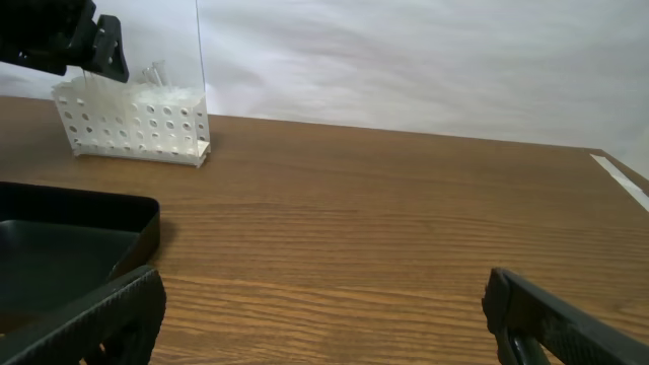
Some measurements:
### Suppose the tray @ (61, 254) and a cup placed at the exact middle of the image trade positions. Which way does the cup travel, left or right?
left

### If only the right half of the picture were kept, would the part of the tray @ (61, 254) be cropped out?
yes

